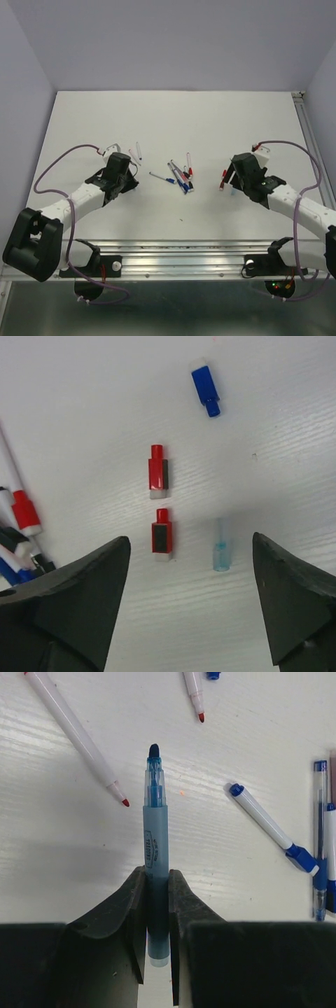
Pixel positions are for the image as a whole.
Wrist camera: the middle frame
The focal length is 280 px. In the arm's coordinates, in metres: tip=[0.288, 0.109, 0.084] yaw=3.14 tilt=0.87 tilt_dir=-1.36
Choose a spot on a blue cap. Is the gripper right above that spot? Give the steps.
Blue cap: at (206, 388)
Spot straight below the gripper: (213, 528)
Gap right in the picture ≈ -0.001 m
Gap up in the picture ≈ 0.099 m
Picture right, in the arm's axes = (cos(yaw), sin(yaw)) = (cos(3.14), sin(3.14)) = (-1.000, 0.002)
Picture up, in the arm's axes = (-sin(yaw), cos(yaw)) = (-0.002, -1.000)
Move = gap right × picture right + gap up × picture up = -0.001 × (-1.000, 0.002) + 0.099 × (-0.002, -1.000) = (0.001, -0.099) m
Goal = tip + move = (0.288, 0.109) + (0.001, -0.099) = (0.289, 0.010) m
Distance to move = √(0.001² + (-0.099)²) = 0.099 m
Lined up (within 0.02 m)? 0.099 ≥ 0.02, so no
